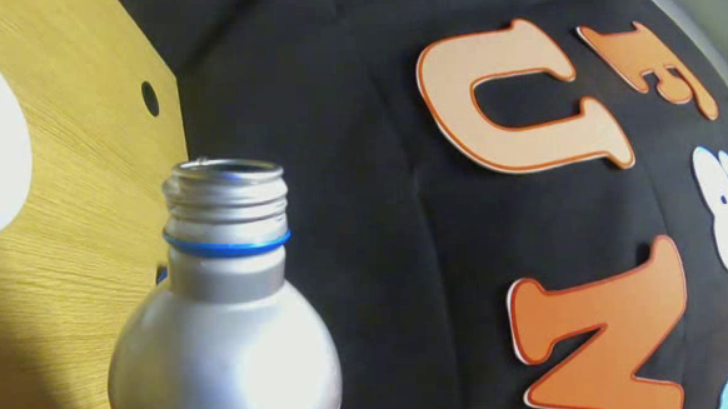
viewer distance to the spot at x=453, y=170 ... 20.1 inches
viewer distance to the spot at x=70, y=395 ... 7.1 inches
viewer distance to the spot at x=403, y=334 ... 17.6 inches
